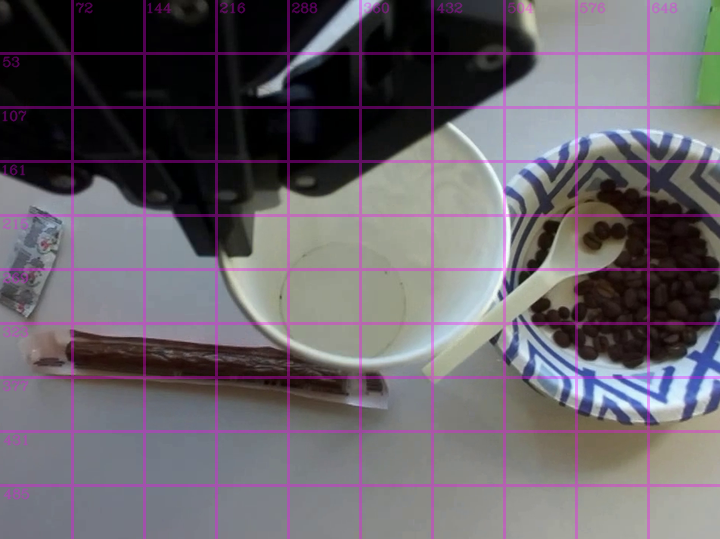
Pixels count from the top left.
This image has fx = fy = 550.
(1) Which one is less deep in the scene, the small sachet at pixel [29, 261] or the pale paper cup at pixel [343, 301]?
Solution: The pale paper cup.
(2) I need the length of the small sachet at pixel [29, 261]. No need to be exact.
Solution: 75 millimeters.
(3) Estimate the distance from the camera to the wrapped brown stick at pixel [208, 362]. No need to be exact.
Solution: 355 millimeters.
